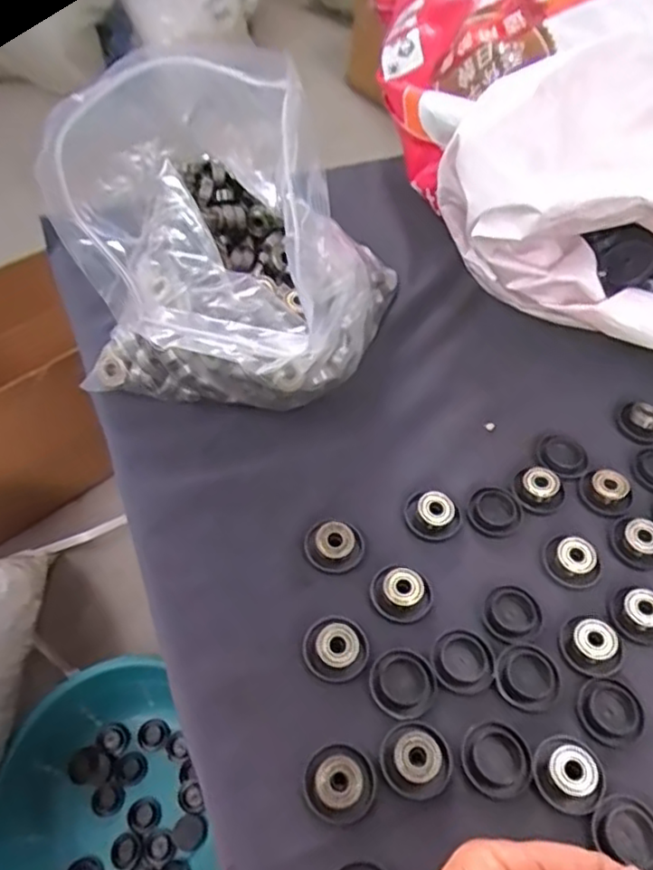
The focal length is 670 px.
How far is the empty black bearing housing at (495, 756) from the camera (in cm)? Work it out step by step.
Edges: (495, 723), (495, 800)
Real size ≈ 3.7 cm
Size in pixels = 800 - 723 = 77 px
Distance = focal length × real size / size in pixels = 670 × 3.7 / 77 = 32.2 cm
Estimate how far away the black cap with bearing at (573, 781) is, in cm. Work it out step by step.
Edges: (568, 738), (568, 815)
Real size ≈ 3.7 cm
Size in pixels = 815 - 738 = 77 px
Distance = focal length × real size / size in pixels = 670 × 3.7 / 77 = 32.2 cm
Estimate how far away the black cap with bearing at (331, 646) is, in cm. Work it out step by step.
Edges: (302, 650), (368, 650)
Real size ≈ 3.4 cm
Size in pixels = 368 - 302 = 66 px
Distance = focal length × real size / size in pixels = 670 × 3.4 / 66 = 34.5 cm
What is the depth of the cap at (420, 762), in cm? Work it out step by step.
Edges: (415, 723), (415, 800)
Real size ≈ 3.7 cm
Size in pixels = 800 - 723 = 77 px
Distance = focal length × real size / size in pixels = 670 × 3.7 / 77 = 32.2 cm
